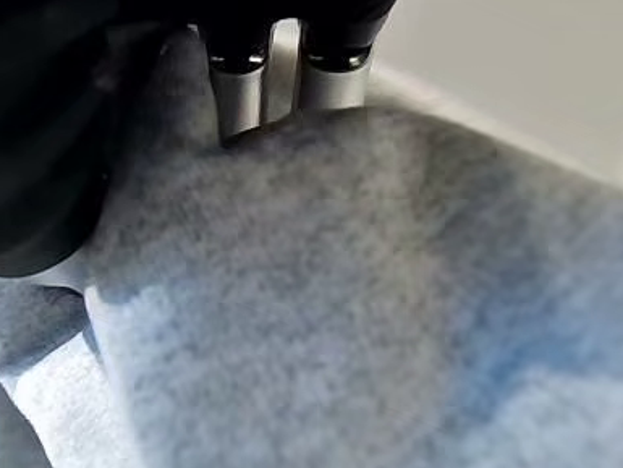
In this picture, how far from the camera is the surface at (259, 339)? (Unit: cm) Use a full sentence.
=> The surface at (259, 339) sits 9 centimetres from the camera.
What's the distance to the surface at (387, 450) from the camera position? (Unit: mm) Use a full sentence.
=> The surface at (387, 450) is at a depth of 88 millimetres.
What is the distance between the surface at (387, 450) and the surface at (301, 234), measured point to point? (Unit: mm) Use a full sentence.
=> The real-world distance between the surface at (387, 450) and the surface at (301, 234) is approximately 38 millimetres.
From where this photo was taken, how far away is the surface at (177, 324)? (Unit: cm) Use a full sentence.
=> The estimated depth of the surface at (177, 324) from the camera is 9 centimetres.
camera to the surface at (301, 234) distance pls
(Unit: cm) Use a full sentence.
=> The surface at (301, 234) is at a depth of 10 centimetres.
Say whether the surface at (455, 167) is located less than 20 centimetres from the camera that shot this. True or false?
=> true
